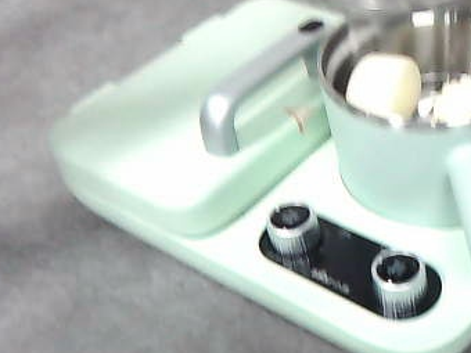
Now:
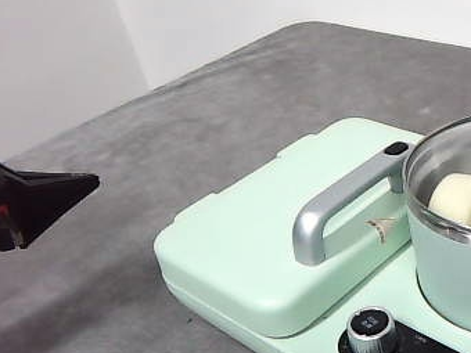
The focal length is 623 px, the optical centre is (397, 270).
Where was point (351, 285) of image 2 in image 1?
[268, 179]
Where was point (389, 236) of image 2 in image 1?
[308, 124]
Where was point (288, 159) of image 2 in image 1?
[195, 45]
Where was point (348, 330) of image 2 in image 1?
[268, 227]
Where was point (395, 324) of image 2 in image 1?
[317, 219]
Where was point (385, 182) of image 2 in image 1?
[301, 65]
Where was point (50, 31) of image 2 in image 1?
out of view
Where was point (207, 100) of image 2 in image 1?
out of view
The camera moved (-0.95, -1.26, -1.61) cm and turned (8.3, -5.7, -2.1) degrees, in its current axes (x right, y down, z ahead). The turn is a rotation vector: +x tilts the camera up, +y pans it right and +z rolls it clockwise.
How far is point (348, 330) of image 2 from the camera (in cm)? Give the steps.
In image 1: (268, 227)
Lens distortion: small
With the camera's turn undone = (268, 227) rotated by (-8.3, 5.7, 2.1) degrees = (332, 314)
Parallax in x = 332 - 348 = -16 px
Pixels from centre = 332 - 397 = -65 px
Depth = (focal length * move right - pixels from centre * move ahead) / parallax = (623 * (-0.95) - (-65) * (-1.61)) / (-16) = (-591.85 - 104.65) / (-16) = -696.5 / (-16) = 43.5 cm
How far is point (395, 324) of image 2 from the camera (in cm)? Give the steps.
In image 1: (317, 219)
Lens distortion: small
With the camera's turn undone = (317, 219) rotated by (-8.3, 5.7, 2.1) degrees = (380, 308)
Parallax in y = 308 - 324 = -16 px
Pixels from centre = 308 - 270 = 38 px
Depth = (focal length * move down - pixels from centre * move ahead) / parallax = (623 * (-1.26) - 38 * (-1.61)) / (-16) = (-784.98 - (-61.18)) / (-16) = -723.8 / (-16) = 45.2 cm
